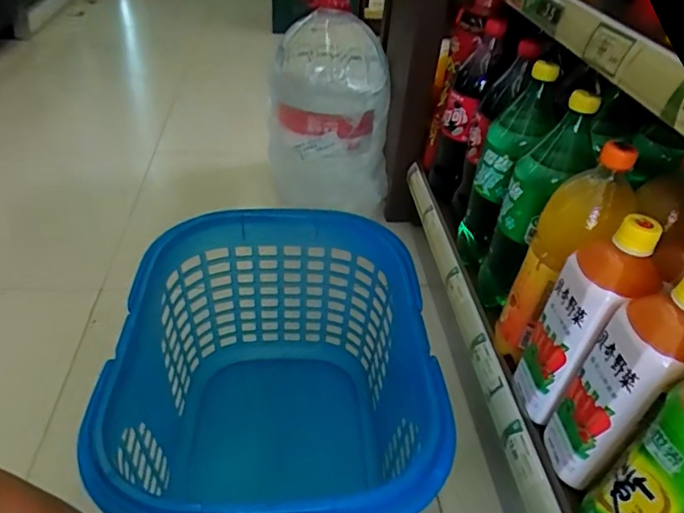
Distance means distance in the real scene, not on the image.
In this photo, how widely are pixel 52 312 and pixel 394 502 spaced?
774 mm

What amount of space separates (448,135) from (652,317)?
0.50 m

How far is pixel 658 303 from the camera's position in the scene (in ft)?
1.41

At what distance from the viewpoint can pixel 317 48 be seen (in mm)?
1007

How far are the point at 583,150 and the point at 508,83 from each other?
182 millimetres

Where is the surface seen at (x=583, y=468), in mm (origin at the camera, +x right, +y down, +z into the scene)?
(229, 201, 496)

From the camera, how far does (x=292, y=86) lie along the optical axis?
1090 mm

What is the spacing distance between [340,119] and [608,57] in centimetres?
60.8

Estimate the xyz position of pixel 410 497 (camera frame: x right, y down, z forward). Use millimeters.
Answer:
(55, 191, 416)

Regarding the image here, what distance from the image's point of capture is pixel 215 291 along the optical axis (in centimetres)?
74.0

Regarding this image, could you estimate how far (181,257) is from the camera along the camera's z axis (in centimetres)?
66.6

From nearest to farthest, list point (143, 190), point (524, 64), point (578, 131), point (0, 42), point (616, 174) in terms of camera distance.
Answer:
1. point (616, 174)
2. point (578, 131)
3. point (524, 64)
4. point (143, 190)
5. point (0, 42)

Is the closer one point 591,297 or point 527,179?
point 591,297

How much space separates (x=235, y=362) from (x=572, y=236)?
51.7 centimetres

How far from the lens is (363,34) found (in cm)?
102.3

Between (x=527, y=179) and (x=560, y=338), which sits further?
(x=527, y=179)

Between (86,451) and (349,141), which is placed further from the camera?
(349,141)

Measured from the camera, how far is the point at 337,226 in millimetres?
712

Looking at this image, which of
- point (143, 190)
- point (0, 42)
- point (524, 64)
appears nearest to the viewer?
point (524, 64)

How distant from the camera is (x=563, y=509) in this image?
507 millimetres

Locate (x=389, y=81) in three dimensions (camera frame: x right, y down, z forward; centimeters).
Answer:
(9.6, -35.3, 105.9)

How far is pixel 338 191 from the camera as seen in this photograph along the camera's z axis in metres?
1.12

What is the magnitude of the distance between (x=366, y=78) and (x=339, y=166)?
18.4 cm
